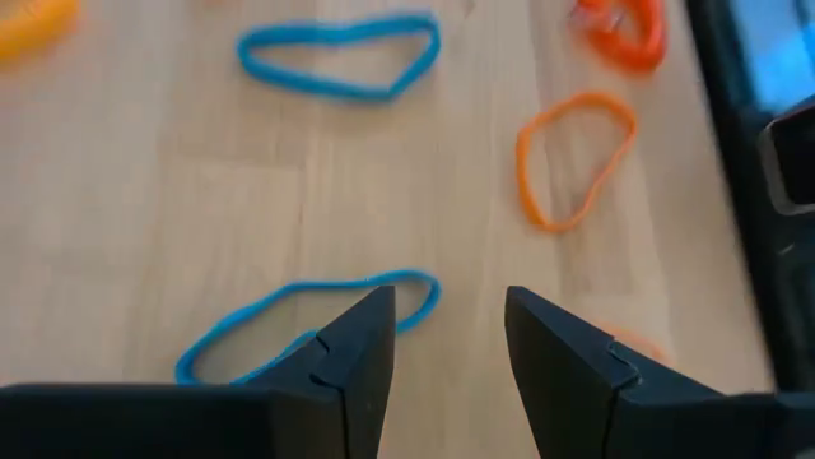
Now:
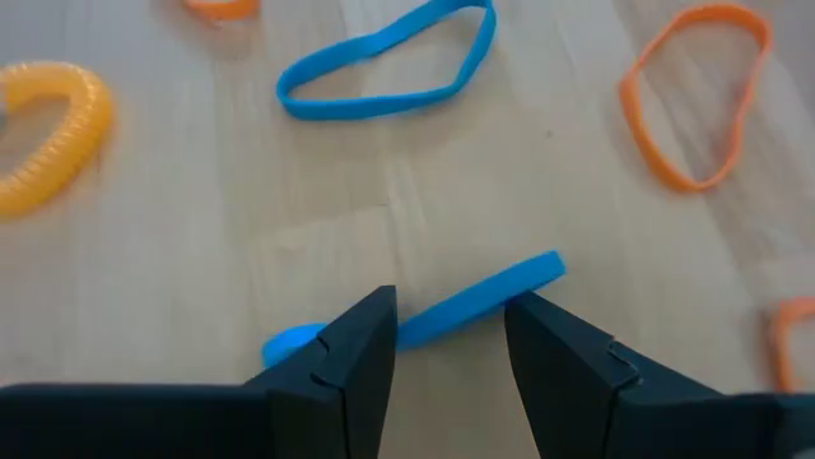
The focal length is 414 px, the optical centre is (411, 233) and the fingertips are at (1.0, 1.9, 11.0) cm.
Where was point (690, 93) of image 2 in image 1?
[569, 157]
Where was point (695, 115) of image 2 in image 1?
[568, 173]
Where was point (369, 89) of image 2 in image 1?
[319, 70]
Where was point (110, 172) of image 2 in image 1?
[56, 67]
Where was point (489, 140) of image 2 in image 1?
[403, 144]
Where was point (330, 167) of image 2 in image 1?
[264, 124]
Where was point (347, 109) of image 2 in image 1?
[295, 79]
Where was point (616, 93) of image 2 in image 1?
[515, 140]
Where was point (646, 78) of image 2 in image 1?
[541, 135]
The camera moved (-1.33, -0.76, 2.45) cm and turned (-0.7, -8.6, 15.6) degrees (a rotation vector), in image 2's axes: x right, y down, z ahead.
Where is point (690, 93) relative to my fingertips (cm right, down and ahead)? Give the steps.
Match in image 1: (569, 157)
Lens distortion: small
Corrected for the turn = (569, 157) rotated by (0.7, 8.6, -15.6) degrees = (615, 95)
Parallax in x = 615 - 690 = -75 px
Pixels from centre = 615 - 411 = 204 px
Depth = (focal length * move right - pixels from centre * move ahead) / parallax = (414 * (-1.33) - 204 * 2.45) / (-75) = (-550.62 - 499.8) / (-75) = -1050.42 / (-75) = 14.0 cm
Right of the camera ≈ 9.6 cm
Down from the camera ≈ -4.8 cm
Offset = (right, down, depth) - fingertips = (9.6, -4.8, 14.0) - (1.0, 1.9, 11.0) = (8.6, -6.7, 3.0) cm
Is that point where the fingertips would close? no
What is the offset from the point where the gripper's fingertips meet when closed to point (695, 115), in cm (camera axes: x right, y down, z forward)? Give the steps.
Match in image 1: (568, 173)
Lens distortion: small
Corrected for the turn = (568, 173) rotated by (0.7, 8.6, -15.6) degrees = (619, 112)
Parallax in x = 619 - 695 = -76 px
Pixels from centre = 619 - 411 = 208 px
Depth = (focal length * move right - pixels from centre * move ahead) / parallax = (414 * (-1.33) - 208 * 2.45) / (-76) = (-550.62 - 509.6) / (-76) = -1060.22 / (-76) = 14.0 cm
Right of the camera ≈ 9.8 cm
Down from the camera ≈ -4.0 cm
Offset = (right, down, depth) - fingertips = (9.8, -4.0, 14.0) - (1.0, 1.9, 11.0) = (8.8, -5.9, 3.0) cm
Is that point where the fingertips would close? no
